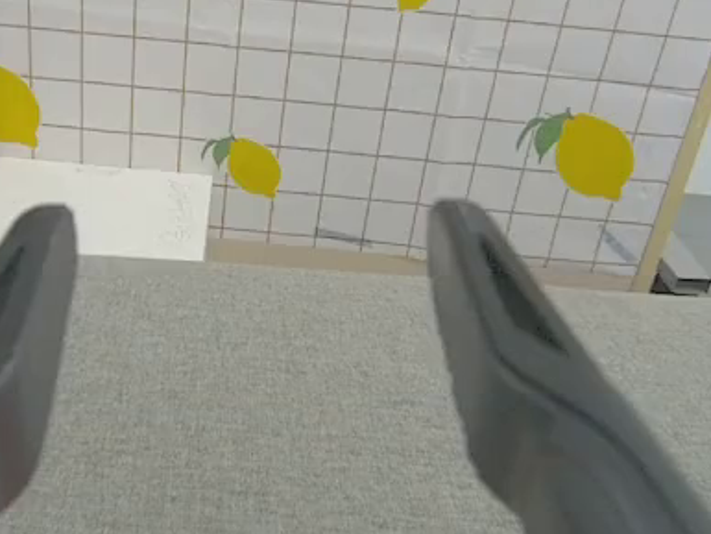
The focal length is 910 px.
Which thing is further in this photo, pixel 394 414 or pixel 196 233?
pixel 196 233

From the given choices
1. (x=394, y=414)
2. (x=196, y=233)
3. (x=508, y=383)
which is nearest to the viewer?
(x=508, y=383)

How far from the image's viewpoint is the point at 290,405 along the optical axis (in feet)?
1.062

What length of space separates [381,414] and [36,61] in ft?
2.100

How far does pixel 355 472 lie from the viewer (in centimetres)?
30.0

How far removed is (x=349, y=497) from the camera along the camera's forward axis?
0.289 m

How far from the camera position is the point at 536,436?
0.086m

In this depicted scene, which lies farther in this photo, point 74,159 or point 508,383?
point 74,159

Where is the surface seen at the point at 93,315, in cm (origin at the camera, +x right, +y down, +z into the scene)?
(-10.5, 1.9, 35.4)

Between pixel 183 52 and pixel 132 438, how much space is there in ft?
1.984

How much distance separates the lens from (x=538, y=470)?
8.5cm

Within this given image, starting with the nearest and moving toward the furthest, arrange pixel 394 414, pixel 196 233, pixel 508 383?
pixel 508 383 < pixel 394 414 < pixel 196 233

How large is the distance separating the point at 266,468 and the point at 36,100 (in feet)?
2.175

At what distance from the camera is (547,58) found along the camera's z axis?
0.874 m

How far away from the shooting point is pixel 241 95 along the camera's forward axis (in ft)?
2.834

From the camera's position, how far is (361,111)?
0.887m

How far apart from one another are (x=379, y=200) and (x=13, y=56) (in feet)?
1.301

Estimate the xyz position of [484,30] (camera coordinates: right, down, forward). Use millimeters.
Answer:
(119, -223, 851)

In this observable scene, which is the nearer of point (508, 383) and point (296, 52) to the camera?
point (508, 383)

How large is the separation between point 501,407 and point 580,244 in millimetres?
932

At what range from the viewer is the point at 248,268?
42.0 cm

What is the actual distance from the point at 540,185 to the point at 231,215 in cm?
31.7

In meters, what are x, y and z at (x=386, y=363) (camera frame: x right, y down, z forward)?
(0.011, 0.036, 0.356)
